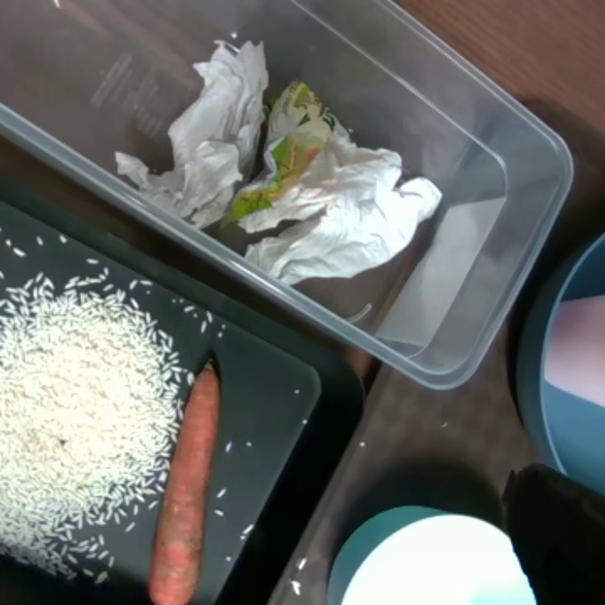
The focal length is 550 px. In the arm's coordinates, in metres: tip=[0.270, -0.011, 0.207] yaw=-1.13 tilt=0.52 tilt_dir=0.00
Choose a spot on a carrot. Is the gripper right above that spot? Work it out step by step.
Carrot: at (180, 530)
Going straight down, the gripper lands at: (152, 367)
Offset right in the image ≈ 0.013 m
Offset up in the image ≈ -0.082 m
Image right, in the arm's axes = (cos(yaw), sin(yaw)) = (cos(-1.13), sin(-1.13)) = (0.427, -0.904)
Image up, in the arm's axes = (-sin(yaw), cos(yaw)) = (0.904, 0.427)
Move = offset right × image right + offset up × image up = 0.013 × (0.427, -0.904) + (-0.082) × (0.904, 0.427) = (-0.069, -0.047) m
Target = tip + move = (0.270, -0.011) + (-0.069, -0.047) = (0.201, -0.058) m
Distance to move = √((-0.069)² + (-0.047)²) = 0.083 m
Lined up (within 0.02 m)? 0.083 ≥ 0.02, so no
